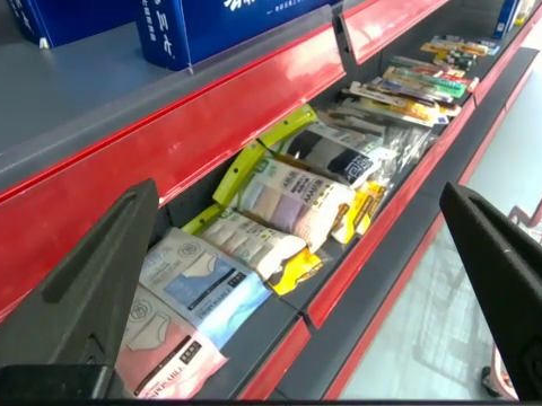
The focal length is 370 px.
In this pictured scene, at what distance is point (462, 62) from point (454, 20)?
0.369 metres

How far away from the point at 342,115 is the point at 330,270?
0.420 metres

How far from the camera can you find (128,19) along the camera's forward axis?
0.276m

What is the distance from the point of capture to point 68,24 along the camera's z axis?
0.250 metres

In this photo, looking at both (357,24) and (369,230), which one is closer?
(357,24)

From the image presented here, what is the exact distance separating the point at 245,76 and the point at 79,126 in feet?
0.324

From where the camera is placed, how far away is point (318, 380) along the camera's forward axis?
879 mm

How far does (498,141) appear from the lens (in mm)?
1707

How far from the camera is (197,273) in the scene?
22.43 inches

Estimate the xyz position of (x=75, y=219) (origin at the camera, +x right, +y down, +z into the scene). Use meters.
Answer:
(-0.085, 0.007, 0.162)

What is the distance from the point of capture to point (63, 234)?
6.28 inches

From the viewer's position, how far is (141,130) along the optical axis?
0.180 m

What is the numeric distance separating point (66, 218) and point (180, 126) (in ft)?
0.231

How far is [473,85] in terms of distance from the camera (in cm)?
106.5

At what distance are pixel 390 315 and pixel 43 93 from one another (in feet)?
3.575

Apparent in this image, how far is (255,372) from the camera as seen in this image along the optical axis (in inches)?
20.12

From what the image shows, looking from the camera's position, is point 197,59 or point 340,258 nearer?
point 197,59

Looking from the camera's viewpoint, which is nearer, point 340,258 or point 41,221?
point 41,221

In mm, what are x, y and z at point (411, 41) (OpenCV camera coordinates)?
(461, -529, 1227)

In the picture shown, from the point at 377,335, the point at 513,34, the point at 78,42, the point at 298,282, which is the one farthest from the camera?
the point at 513,34

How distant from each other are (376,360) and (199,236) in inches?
26.05

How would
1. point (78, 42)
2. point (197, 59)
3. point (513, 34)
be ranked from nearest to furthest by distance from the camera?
point (197, 59)
point (78, 42)
point (513, 34)

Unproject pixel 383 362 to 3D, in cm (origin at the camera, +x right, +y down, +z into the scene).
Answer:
(30.7, 43.7, 100.5)
